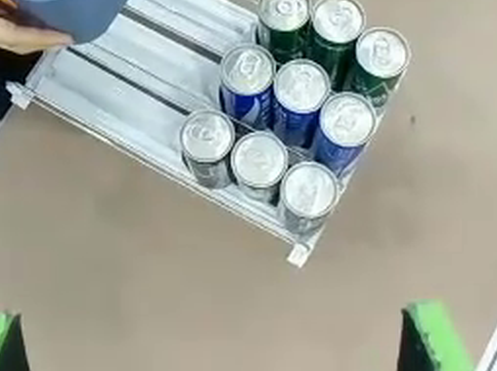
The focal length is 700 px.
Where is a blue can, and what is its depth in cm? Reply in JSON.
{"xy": [349, 120], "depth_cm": 62.7}
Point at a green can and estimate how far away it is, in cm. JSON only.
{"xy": [382, 55], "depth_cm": 64.5}
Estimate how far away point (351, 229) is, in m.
0.734
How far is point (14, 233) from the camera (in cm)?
75.1
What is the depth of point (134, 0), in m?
0.829
